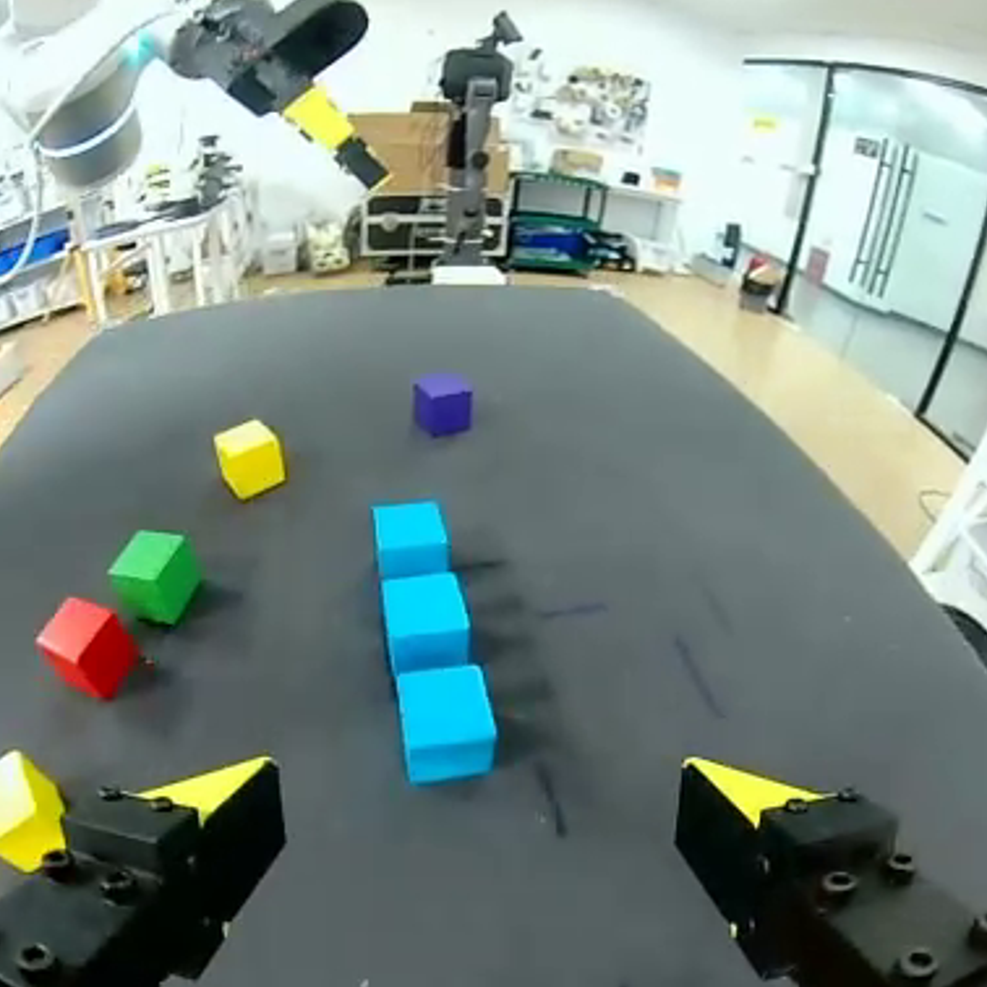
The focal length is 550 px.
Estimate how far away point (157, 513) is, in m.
0.280
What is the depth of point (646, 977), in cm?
14.1
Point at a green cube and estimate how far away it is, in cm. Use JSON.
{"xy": [155, 573], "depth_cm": 20.8}
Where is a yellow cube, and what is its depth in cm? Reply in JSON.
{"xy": [249, 450], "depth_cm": 28.0}
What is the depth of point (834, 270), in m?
2.952
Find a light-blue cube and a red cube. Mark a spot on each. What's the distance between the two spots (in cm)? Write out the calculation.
Light-blue cube: at (445, 703), depth ≈ 18.0 cm
Red cube: at (84, 643), depth ≈ 17.7 cm
Difference across the image ≈ 15.0 cm
Depth difference = 18.0 − 17.7 = 0.3 cm
Distance = √(difference across the image² + depth difference²) = √(15.0² + 0.3²) = 15.0 cm
